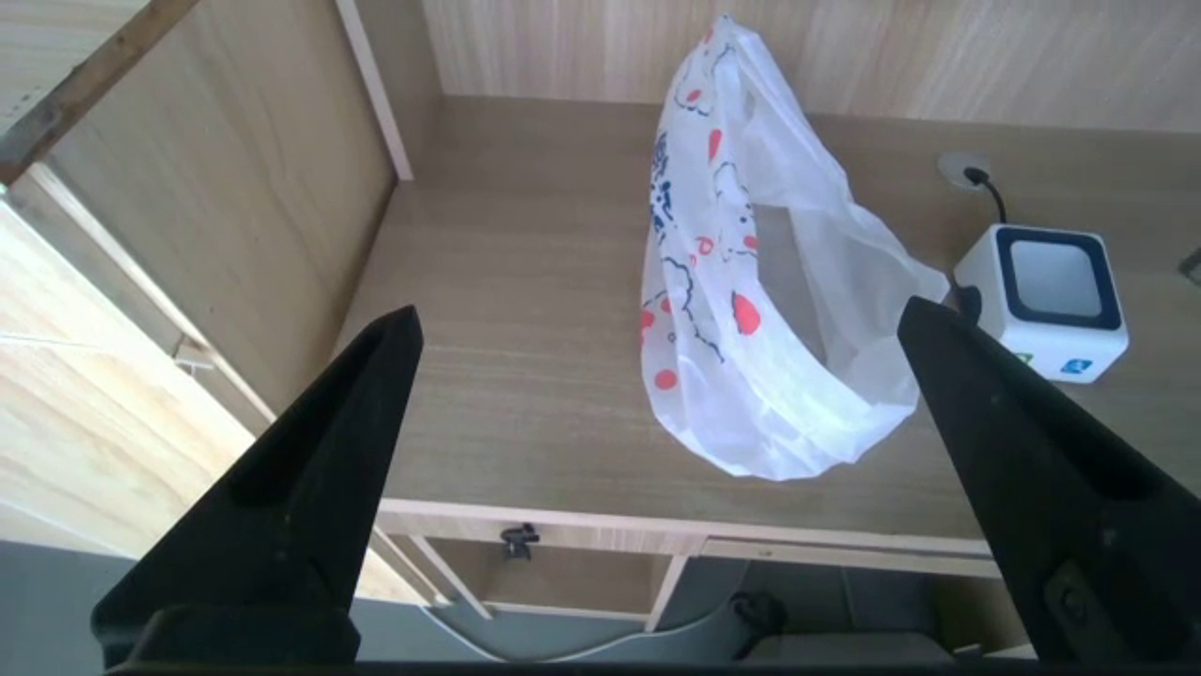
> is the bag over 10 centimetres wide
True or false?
True.
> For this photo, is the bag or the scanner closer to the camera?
The bag.
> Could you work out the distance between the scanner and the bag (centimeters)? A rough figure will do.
27 centimetres.
